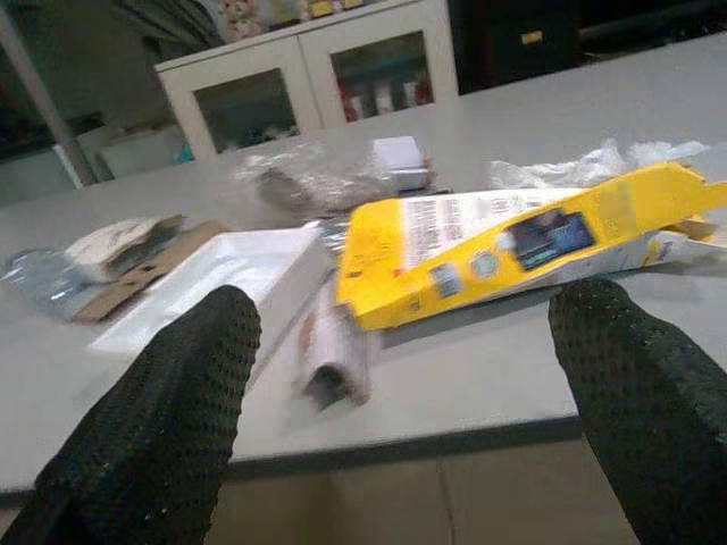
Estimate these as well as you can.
Prompt: Tell me how far into the scene pixel 219,430 sits, measured from the camera.
Response: About 3.1 inches.

Prompt: Report the depth value at pixel 527,400.
Response: About 8.2 inches.

Prompt: What distance is pixel 571,225 from the camera at?
Response: About 9.6 inches.

Prompt: Can you measure pixel 634,281 to pixel 477,239?
Response: About 3.8 inches.

Prompt: Check: pixel 477,239 nearer than 4.3 inches to camera?
Response: No.

Prompt: What's the depth of pixel 448,429 in this frame?
Response: About 8.1 inches.

Prompt: Estimate the camera's range to pixel 638,503.
Response: About 2.9 inches.

Prompt: Find the depth of pixel 634,281.
Response: About 10.3 inches.

